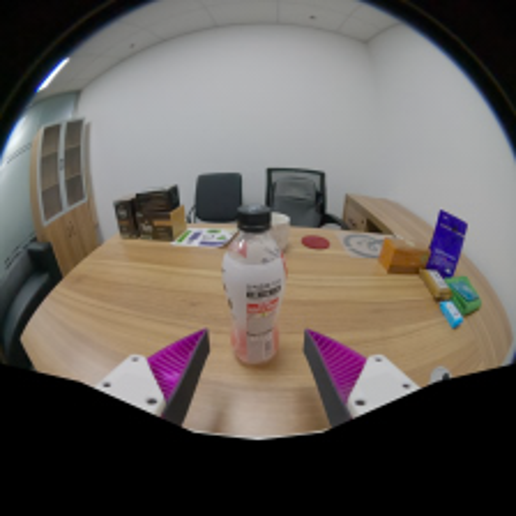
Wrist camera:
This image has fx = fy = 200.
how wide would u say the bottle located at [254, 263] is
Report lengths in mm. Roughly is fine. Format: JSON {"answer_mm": 56}
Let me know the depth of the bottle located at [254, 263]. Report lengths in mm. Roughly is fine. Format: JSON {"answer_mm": 172}
